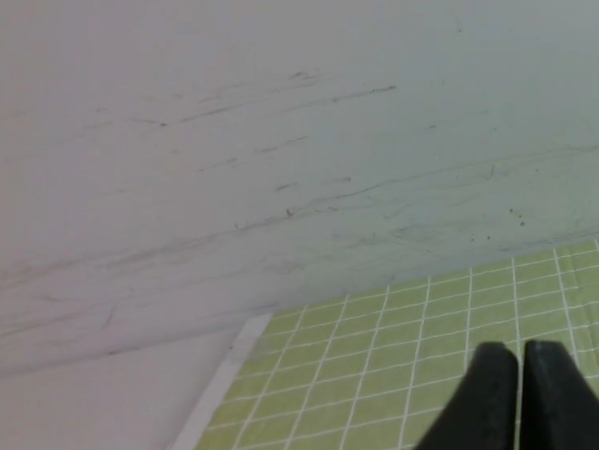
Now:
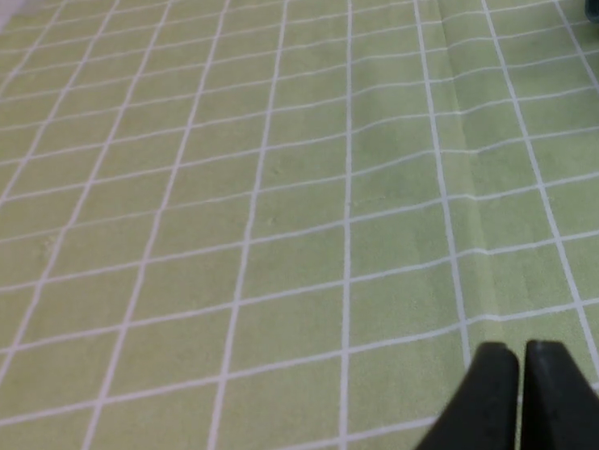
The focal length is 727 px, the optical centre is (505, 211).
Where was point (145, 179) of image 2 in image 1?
out of view
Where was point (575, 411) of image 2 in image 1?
on the gripper
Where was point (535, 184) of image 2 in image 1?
out of view
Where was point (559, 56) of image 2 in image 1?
out of view
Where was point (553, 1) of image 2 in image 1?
out of view
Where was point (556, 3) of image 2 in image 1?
out of view
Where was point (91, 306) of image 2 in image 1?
out of view
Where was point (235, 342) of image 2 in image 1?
out of view
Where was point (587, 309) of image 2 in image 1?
out of view
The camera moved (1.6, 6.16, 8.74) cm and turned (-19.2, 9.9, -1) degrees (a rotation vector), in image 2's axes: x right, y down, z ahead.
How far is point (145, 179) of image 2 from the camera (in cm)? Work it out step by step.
In image 1: out of view, so can't triangulate
Depth ≈ 38.9 cm
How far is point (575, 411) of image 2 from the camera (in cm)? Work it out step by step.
In image 1: it moves with the camera, so can't triangulate
Depth ≈ 9.1 cm
